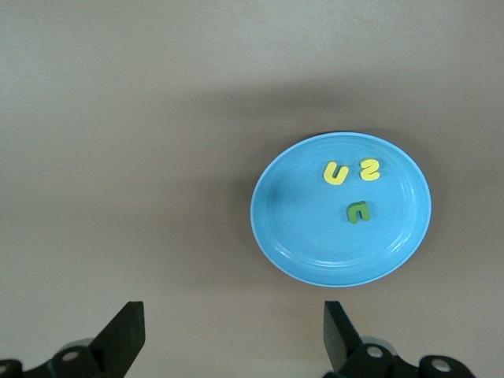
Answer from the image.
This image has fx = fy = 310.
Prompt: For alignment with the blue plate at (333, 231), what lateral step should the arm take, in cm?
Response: 10.6 cm to the right.

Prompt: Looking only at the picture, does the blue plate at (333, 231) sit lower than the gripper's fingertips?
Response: No.

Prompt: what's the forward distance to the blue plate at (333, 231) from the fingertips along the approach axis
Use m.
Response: Roughly 0.206 m.

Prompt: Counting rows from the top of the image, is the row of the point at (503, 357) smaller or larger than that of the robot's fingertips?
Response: Larger.

